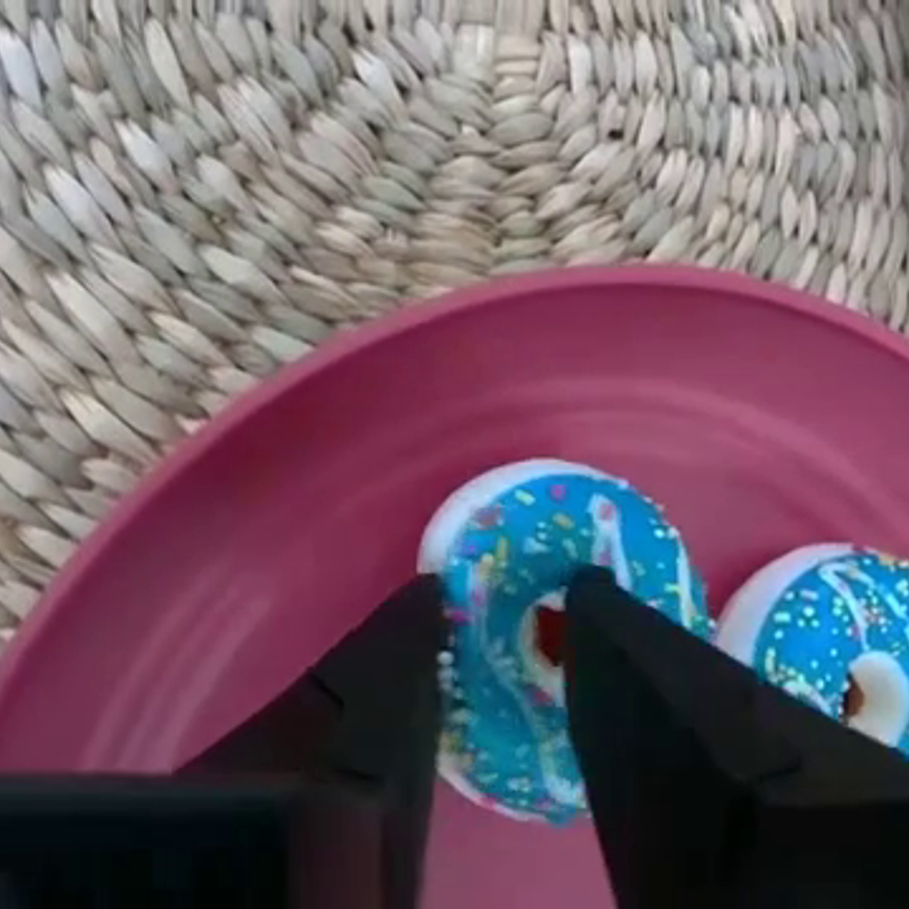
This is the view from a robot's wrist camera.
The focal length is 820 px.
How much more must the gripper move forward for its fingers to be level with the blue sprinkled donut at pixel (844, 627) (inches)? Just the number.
0.5
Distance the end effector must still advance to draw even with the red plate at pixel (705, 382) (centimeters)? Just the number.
2.8
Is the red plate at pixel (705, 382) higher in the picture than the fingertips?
yes
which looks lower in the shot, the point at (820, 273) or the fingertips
the fingertips
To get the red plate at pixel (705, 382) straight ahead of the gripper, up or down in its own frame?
up
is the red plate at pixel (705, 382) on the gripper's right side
yes
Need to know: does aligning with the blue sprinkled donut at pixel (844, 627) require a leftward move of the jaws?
no
